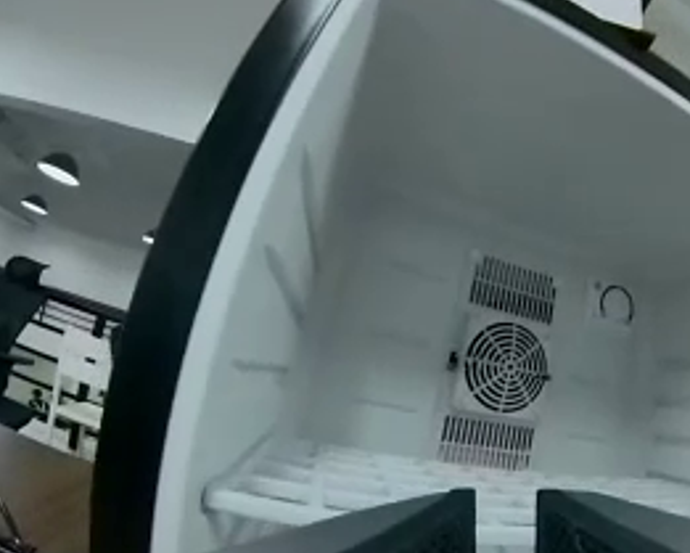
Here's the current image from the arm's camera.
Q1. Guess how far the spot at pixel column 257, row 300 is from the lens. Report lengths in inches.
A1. around 6.2 in

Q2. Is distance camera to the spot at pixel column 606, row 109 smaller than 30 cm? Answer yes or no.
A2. yes

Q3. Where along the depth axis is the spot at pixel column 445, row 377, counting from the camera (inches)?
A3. around 12.6 in

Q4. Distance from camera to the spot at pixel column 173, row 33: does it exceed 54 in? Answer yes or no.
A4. yes

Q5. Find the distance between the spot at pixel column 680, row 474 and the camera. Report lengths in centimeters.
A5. around 23.9 cm

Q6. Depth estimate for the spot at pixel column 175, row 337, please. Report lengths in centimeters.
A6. around 11.9 cm

